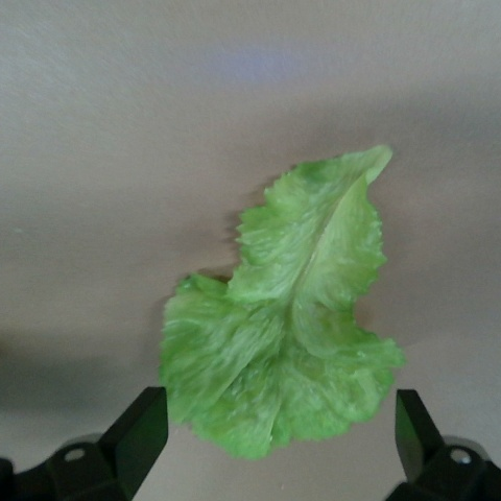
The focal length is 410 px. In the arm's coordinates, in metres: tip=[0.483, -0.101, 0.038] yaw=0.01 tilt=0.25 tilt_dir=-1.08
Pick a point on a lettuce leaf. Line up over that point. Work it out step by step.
Lettuce leaf: pixel (268, 360)
Where the gripper would land: (280, 353)
Error right in the image ~ -0.006 m
Error up in the image ~ -0.004 m
Image right, in the arm's axes = (cos(yaw), sin(yaw)) = (cos(0.01), sin(0.01)) = (1.000, 0.010)
Image up, in the arm's axes = (-sin(yaw), cos(yaw)) = (-0.010, 1.000)
Move = error right * image right + error up * image up = -0.006 * (1.000, 0.010) + (-0.004) * (-0.010, 1.000) = (-0.006, -0.004) m
New position = tip + move = (0.483, -0.101) + (-0.006, -0.004) = (0.477, -0.105) m
Length of the move = sqrt((-0.006)**2 + (-0.004)**2) = 0.007 m
Lined up before moving (within 0.02 m)? 0.007 < 0.02, so yes
